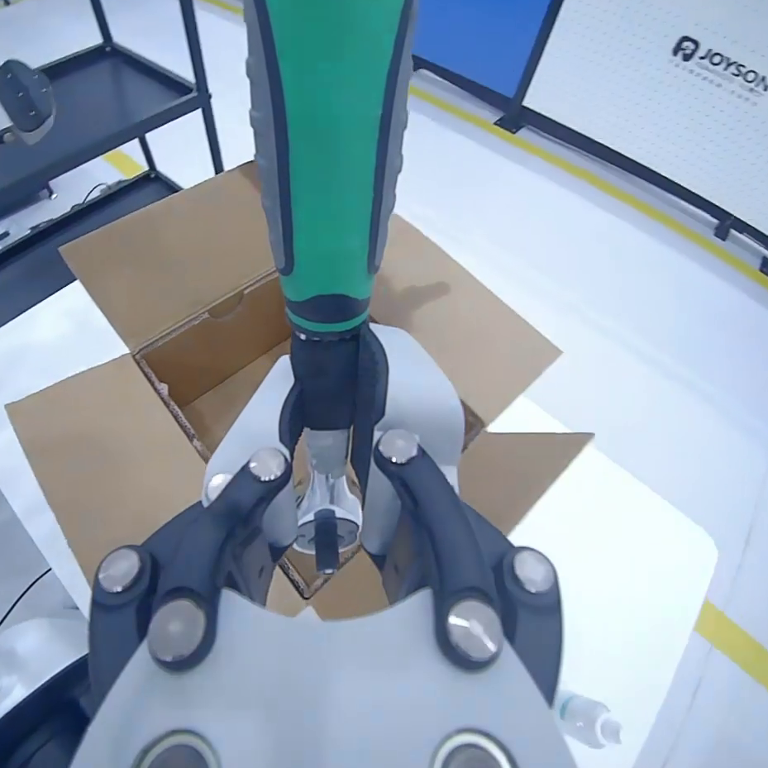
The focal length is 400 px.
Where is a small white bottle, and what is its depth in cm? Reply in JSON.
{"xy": [589, 717], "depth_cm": 33.5}
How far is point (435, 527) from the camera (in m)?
0.07
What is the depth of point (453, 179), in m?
1.85
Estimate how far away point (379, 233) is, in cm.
8.1
